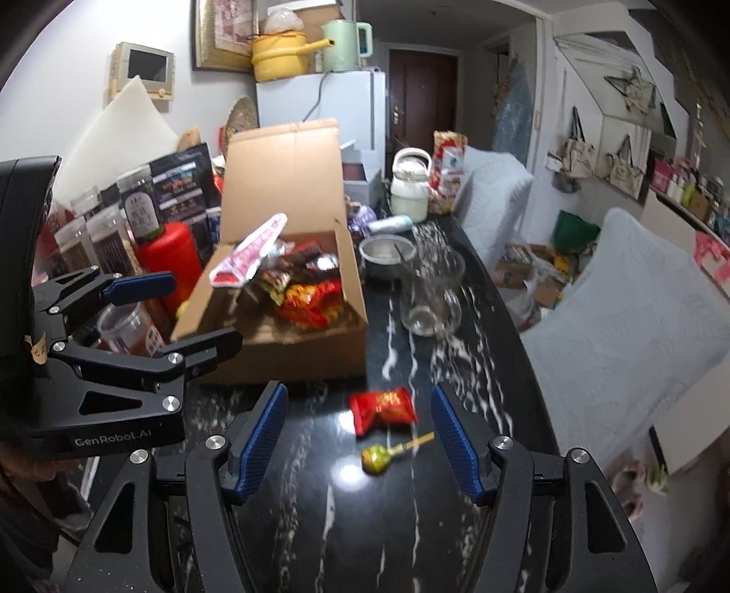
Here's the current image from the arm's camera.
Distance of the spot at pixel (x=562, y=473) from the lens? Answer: About 0.061 m
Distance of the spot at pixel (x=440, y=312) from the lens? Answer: About 0.364 m
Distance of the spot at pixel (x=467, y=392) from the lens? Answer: About 0.328 m
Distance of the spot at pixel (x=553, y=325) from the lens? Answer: About 0.594 m
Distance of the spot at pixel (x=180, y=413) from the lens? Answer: About 0.085 m
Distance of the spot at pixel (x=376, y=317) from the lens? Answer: About 0.436 m
